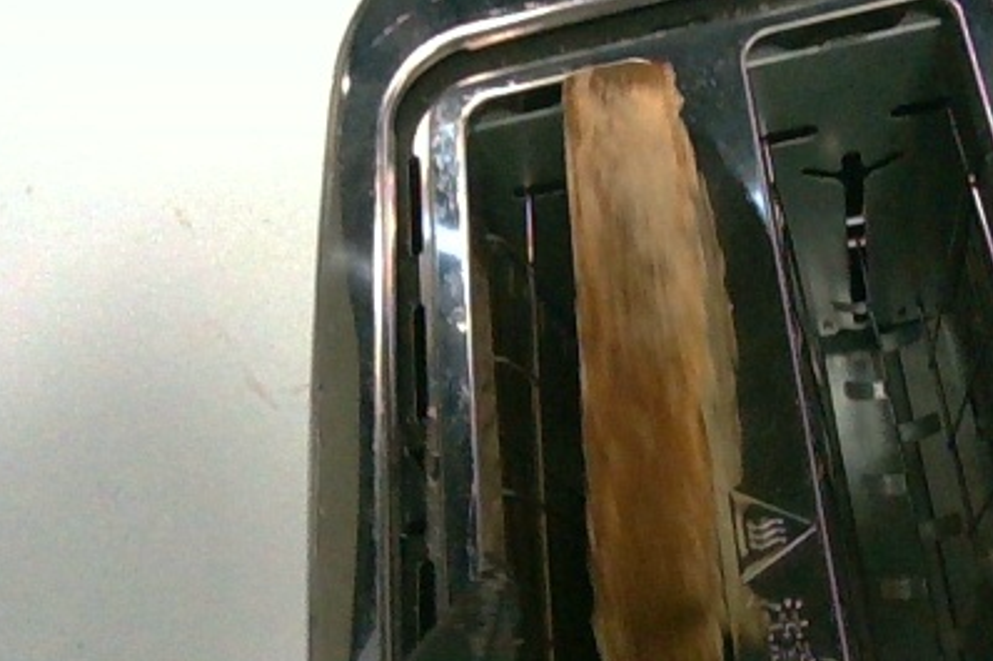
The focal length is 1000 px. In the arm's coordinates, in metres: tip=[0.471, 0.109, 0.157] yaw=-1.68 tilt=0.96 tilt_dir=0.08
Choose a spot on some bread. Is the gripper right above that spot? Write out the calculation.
Bread: pixel (649, 470)
Where the gripper would land: (756, 640)
Error right in the image: about -0.009 m
Error up in the image: about 0.017 m
Image right, in the arm's axes = (cos(yaw), sin(yaw)) = (cos(-1.68), sin(-1.68)) = (-0.109, -0.994)
Image up, in the arm's axes = (-sin(yaw), cos(yaw)) = (0.994, -0.109)
Move = error right * image right + error up * image up = -0.009 * (-0.109, -0.994) + 0.017 * (0.994, -0.109) = (0.018, 0.007) m
Target = tip + move = (0.471, 0.109) + (0.018, 0.007) = (0.489, 0.116) m
Distance to move = sqrt(0.018^2 + 0.007^2) = 0.019 m
Lined up (within 0.02 m)? 0.019 < 0.02, so yes
